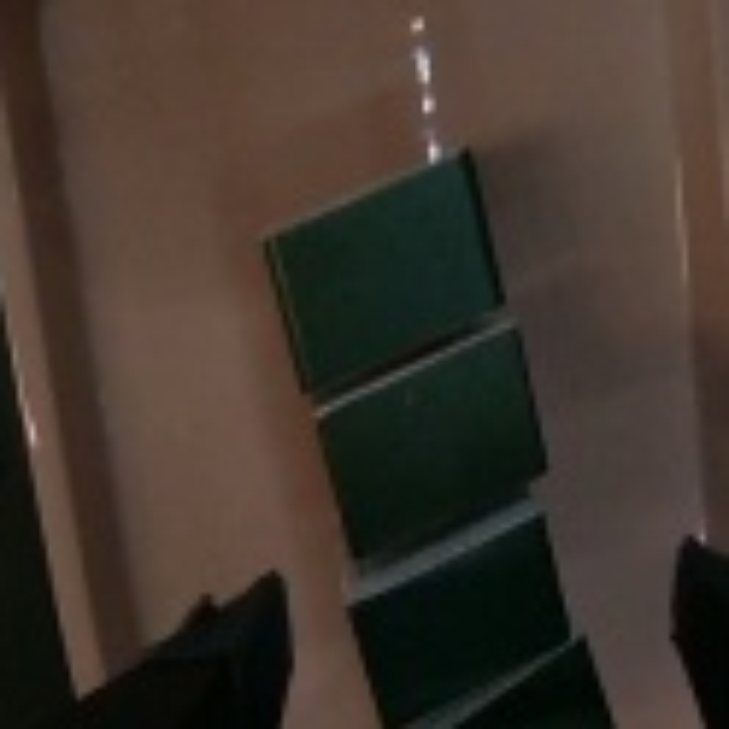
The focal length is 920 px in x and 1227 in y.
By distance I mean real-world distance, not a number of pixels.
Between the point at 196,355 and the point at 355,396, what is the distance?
5.2 cm

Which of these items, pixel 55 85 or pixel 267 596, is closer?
pixel 267 596

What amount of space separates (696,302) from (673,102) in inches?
1.31

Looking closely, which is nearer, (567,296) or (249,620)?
(249,620)

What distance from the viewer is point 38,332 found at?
18.7cm

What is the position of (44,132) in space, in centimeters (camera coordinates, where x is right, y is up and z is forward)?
(-6.3, 3.4, 19.1)

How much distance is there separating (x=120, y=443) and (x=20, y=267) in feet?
0.10

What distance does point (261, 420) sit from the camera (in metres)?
0.20

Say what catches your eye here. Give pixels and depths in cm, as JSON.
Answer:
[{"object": "pink tray", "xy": [126, 102], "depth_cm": 19.2}, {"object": "dark green sushi roll", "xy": [449, 526], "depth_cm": 15.8}]

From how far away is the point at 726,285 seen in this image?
7.91 inches

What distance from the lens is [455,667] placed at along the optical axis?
0.16 meters

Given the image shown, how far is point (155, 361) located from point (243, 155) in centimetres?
3.7

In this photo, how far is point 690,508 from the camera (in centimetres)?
20.9

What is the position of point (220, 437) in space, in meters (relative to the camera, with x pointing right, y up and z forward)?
(-0.030, -0.012, 0.198)

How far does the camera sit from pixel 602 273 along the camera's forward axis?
0.20 metres

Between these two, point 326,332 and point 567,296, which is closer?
point 326,332

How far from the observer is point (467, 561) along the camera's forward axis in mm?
156

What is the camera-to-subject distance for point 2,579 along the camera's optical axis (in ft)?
0.64
